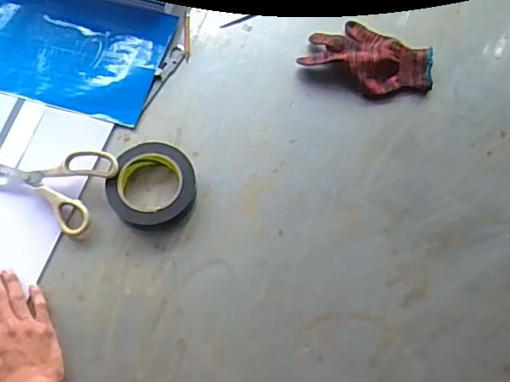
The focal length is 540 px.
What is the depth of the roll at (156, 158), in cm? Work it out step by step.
Edges: (104, 185), (196, 185)
True size ≈ 11.9 cm
Size in the image = 196 − 104 = 92 px
Depth = focal length × true size ÷ size in the image = 540 × 11.9 ÷ 92 = 69.8 cm
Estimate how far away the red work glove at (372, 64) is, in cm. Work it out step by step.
Edges: (308, 39), (433, 83)
True size ≈ 19.3 cm
Size in the image = √((433 − 308)² + (83 − 39)²) = 133 px
Depth = focal length × true size ÷ size in the image = 540 × 19.3 ÷ 133 = 78.4 cm
